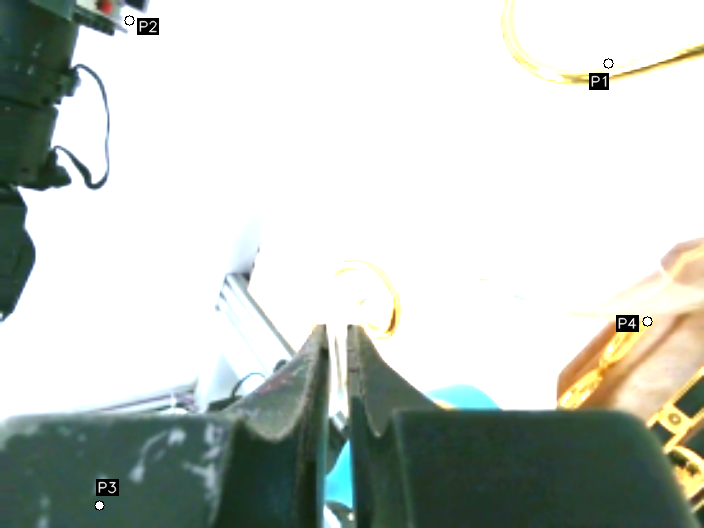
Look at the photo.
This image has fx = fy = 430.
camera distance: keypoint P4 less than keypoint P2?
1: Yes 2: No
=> 1: Yes
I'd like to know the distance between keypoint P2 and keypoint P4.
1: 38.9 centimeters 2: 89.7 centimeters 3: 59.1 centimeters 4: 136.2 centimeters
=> 3: 59.1 centimeters
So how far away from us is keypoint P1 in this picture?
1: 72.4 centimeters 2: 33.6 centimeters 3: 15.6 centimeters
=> 2: 33.6 centimeters
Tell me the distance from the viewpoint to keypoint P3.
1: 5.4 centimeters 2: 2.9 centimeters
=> 2: 2.9 centimeters
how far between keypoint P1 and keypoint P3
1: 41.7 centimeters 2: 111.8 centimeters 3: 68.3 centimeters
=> 1: 41.7 centimeters
